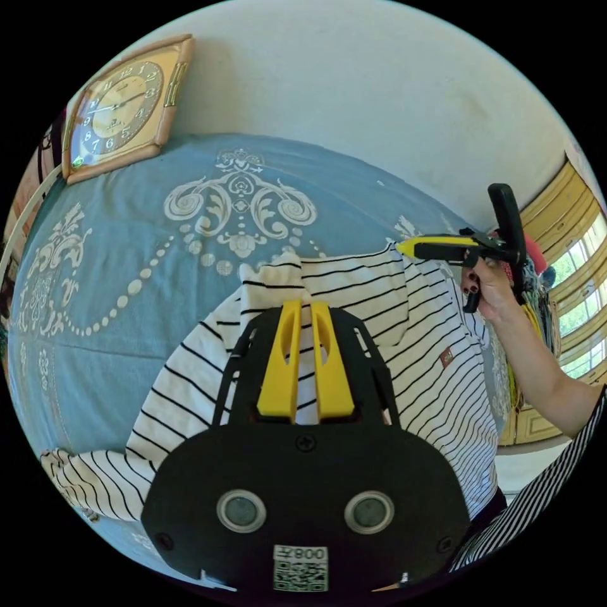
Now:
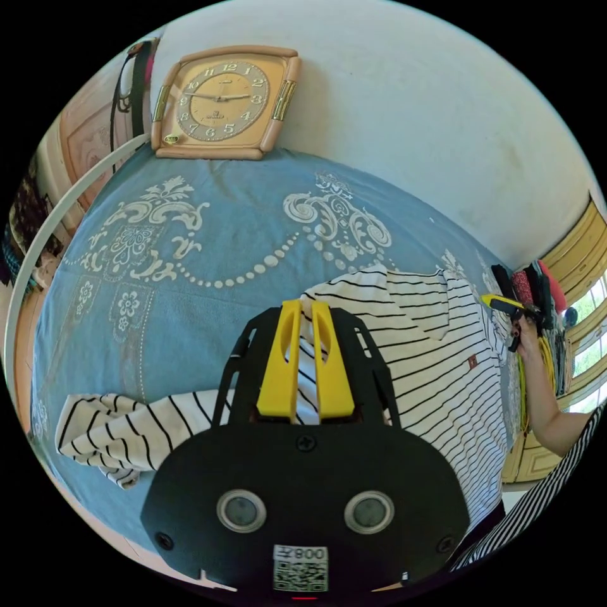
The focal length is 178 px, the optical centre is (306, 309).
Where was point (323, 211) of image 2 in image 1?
[214, 196]
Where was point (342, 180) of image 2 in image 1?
[255, 153]
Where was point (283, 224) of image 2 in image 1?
[157, 229]
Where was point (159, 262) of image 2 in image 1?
[53, 314]
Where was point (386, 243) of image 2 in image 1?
[306, 219]
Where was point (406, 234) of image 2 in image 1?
[341, 204]
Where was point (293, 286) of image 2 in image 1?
[154, 317]
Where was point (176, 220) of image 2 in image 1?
[66, 259]
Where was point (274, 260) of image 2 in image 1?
[137, 285]
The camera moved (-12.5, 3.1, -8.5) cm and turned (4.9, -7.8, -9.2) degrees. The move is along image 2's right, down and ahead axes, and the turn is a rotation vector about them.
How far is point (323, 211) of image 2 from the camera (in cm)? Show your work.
Match in image 1: (214, 196)
Lens distortion: too large to triangulate
Depth by eye ≈ 35.4 cm
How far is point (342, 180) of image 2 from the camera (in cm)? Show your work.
Match in image 1: (255, 153)
Lens distortion: too large to triangulate
Depth by eye ≈ 44.6 cm
